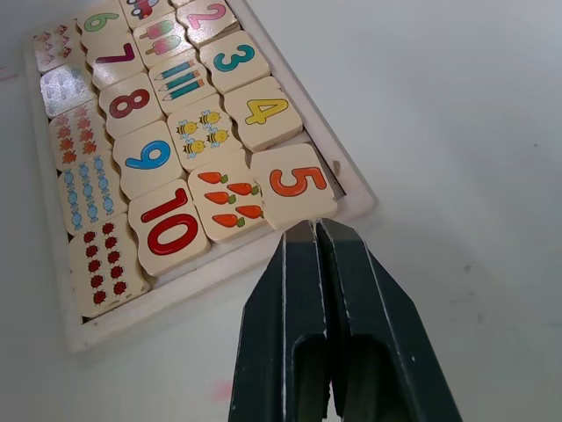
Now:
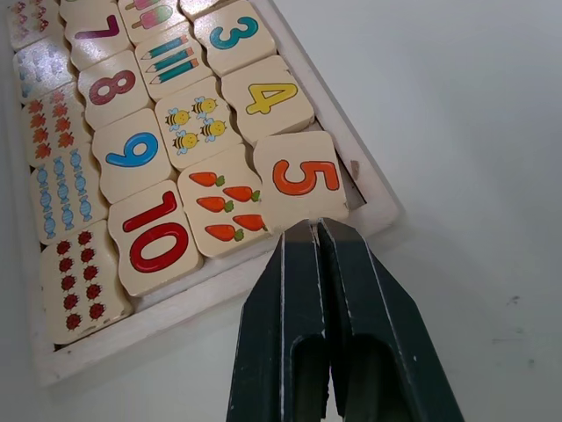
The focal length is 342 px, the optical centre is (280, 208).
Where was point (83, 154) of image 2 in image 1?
[105, 159]
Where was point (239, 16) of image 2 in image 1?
[238, 44]
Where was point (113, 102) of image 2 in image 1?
[130, 115]
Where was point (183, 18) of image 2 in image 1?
[190, 45]
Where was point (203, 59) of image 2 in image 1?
[208, 79]
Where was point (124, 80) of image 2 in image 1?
[139, 97]
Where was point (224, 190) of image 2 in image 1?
[228, 186]
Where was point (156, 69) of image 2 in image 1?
[168, 88]
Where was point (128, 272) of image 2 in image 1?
[146, 255]
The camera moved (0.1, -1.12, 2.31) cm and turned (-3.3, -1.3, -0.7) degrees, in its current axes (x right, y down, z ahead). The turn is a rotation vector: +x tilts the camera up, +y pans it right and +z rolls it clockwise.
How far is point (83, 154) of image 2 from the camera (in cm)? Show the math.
In image 1: (105, 159)
Lens distortion: small
Without the rotation = (105, 159) rotated by (3.3, 1.3, 0.7) degrees = (114, 137)
Parallax in x = 114 - 83 = 31 px
Pixels from centre = 114 - 280 = -166 px
Depth = (focal length * move right - pixels from centre * move ahead) / parallax = (342 * 0.1 - (-166) * 2.31) / 31 = (34.2 - (-383.46)) / 31 = 417.66 / 31 = 13.5 cm
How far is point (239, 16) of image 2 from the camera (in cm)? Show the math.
In image 1: (238, 44)
Lens distortion: small
Without the rotation = (238, 44) rotated by (3.3, 1.3, 0.7) degrees = (247, 19)
Parallax in x = 247 - 239 = 8 px, too small to triangulate
Estimated depth: about 14.5 cm
